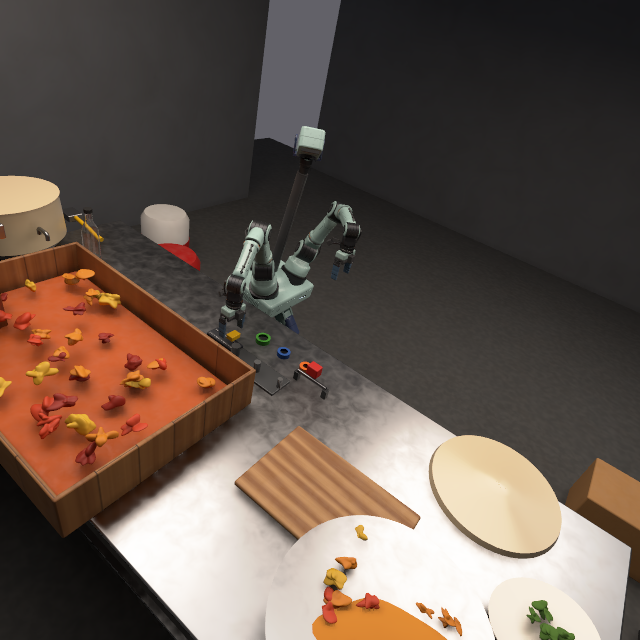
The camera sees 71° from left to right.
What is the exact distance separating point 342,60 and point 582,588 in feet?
20.89

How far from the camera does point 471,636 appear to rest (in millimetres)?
1026

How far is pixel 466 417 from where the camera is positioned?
3133 mm

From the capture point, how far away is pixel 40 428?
53.36 inches

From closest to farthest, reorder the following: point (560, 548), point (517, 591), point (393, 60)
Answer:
point (517, 591) < point (560, 548) < point (393, 60)

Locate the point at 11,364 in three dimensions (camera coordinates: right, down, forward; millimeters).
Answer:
(-1049, 151, 1529)

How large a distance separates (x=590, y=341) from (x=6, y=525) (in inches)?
184.49

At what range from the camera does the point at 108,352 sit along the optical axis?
1.66 m

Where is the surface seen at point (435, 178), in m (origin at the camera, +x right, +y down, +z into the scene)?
(1.511, -1.851, 5.884)

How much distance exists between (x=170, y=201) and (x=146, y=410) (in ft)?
11.76

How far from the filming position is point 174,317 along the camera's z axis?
1.73 m

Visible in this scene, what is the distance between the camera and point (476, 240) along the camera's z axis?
587.0 centimetres

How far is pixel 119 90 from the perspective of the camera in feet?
11.92

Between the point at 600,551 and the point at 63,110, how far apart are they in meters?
4.13

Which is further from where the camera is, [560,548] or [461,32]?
[461,32]

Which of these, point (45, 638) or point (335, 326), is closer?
point (45, 638)

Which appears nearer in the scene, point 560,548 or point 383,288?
point 560,548

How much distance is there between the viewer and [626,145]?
4.59 metres

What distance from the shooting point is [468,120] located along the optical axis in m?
5.39

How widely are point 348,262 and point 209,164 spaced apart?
3.32 m

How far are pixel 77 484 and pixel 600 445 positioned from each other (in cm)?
333.8

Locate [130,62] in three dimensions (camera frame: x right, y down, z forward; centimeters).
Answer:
(-151.5, -205.8, 359.5)

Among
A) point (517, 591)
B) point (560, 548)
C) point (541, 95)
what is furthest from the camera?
point (541, 95)
